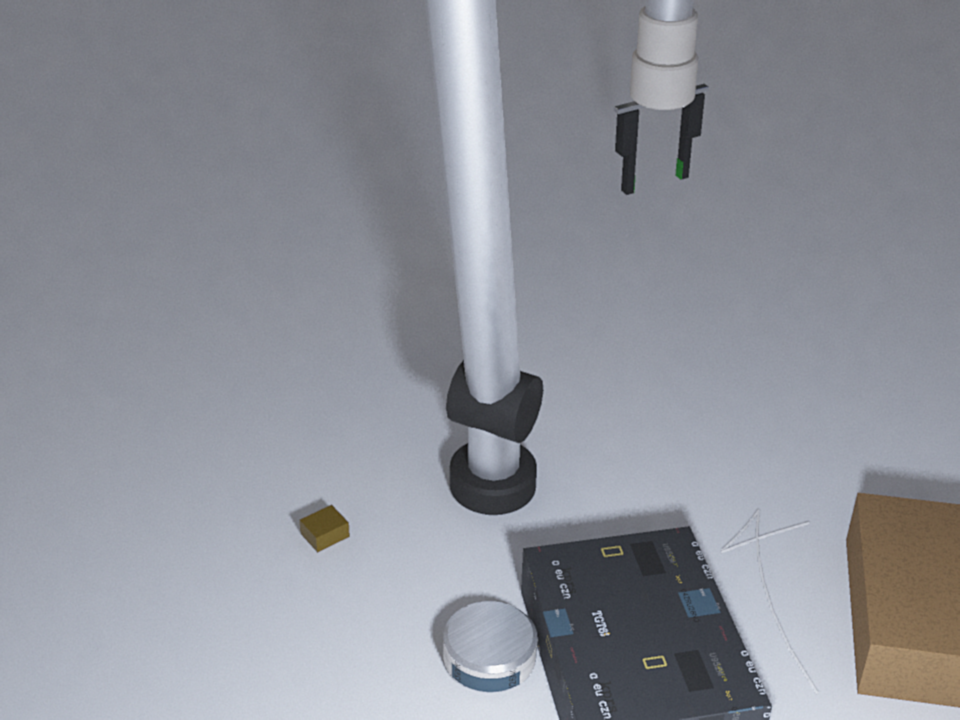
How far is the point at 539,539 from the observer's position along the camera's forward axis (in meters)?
1.377

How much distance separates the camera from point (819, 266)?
5.864ft

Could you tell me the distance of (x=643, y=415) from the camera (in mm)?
1537

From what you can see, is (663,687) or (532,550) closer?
(663,687)

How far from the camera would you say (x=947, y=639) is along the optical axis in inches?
46.89

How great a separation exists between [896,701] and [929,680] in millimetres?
39

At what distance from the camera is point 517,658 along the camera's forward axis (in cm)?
120.8

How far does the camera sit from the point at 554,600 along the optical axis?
1227 mm

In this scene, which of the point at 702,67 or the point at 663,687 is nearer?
the point at 663,687

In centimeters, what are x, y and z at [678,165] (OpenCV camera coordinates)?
(24.4, -23.9, 167.4)

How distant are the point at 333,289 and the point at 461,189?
2.019 ft

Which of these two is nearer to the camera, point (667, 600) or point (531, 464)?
point (667, 600)

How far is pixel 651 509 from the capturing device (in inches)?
55.68

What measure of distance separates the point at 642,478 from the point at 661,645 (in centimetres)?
29.2

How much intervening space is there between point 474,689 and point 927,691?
15.80 inches

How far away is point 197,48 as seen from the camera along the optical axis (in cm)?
229.9

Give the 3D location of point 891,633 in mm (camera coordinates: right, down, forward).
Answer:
(361, 240, 1196)
